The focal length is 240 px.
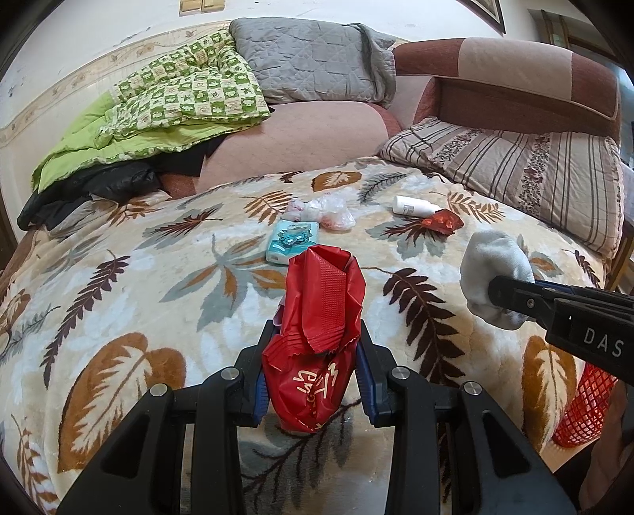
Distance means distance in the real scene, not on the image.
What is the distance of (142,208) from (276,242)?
1.342 feet

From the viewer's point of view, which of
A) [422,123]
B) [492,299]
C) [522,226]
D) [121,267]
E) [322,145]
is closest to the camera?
[492,299]

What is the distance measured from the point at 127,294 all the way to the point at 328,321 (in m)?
0.251

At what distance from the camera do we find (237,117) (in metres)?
0.506

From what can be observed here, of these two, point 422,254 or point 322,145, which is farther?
point 322,145

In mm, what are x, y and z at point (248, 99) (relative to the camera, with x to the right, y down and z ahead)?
(-169, -412, 495)

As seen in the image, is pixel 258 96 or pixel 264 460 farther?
pixel 258 96

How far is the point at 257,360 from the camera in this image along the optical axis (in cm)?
8.5

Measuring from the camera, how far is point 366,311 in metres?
0.205

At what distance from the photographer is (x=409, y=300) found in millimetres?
212

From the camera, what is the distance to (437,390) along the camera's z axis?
71 mm

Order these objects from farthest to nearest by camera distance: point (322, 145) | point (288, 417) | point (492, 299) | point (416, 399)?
point (322, 145) > point (492, 299) > point (288, 417) > point (416, 399)

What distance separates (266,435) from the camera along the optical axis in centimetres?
11.7

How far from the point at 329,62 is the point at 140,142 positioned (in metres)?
0.648

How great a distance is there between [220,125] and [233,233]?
380mm

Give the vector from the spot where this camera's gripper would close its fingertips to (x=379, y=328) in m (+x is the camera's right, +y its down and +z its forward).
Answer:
(0.052, 0.018, 0.057)

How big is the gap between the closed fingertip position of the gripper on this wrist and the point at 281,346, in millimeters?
39

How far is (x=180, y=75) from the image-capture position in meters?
0.505

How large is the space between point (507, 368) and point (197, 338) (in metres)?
0.257

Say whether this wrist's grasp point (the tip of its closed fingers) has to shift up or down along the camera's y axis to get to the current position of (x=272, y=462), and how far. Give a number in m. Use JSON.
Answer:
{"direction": "down", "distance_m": 0.079}

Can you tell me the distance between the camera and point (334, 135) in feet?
2.112

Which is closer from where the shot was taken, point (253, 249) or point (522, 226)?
point (253, 249)

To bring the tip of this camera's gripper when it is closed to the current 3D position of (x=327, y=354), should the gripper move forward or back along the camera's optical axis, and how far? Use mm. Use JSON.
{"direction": "back", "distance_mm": 30}

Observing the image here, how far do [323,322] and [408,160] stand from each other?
2.153 ft

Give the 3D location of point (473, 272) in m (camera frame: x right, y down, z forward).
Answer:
(0.105, 0.006, 0.137)

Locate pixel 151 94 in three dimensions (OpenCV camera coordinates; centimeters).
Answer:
(-43.6, -45.0, 41.9)

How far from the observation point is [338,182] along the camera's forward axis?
0.506 meters
